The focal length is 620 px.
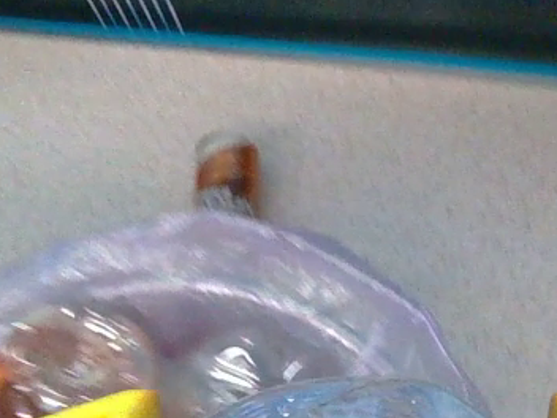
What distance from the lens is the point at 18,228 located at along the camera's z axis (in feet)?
2.15

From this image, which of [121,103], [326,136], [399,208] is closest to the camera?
[399,208]

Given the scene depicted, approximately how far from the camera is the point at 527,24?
1.895 ft

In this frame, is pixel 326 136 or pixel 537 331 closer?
pixel 537 331

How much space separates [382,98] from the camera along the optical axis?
630mm

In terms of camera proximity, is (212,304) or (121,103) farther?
(121,103)

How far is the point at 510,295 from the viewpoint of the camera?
497 mm

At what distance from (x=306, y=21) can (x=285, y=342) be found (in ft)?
1.67

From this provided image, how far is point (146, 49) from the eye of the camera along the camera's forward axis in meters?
0.75

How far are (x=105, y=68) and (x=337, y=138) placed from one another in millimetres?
304

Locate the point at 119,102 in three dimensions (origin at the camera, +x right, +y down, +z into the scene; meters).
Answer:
(-0.176, -0.120, 0.712)

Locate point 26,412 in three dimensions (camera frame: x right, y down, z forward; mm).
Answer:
(-84, 68, 220)

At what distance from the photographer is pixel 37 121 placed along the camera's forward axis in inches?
28.59

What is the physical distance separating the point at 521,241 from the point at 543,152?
9.7cm

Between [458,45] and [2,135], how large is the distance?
51.3 centimetres

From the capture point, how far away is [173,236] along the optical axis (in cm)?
24.1

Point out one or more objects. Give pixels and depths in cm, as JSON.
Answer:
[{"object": "small brown bottle", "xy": [227, 171], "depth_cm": 55.6}]

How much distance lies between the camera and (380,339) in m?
0.21
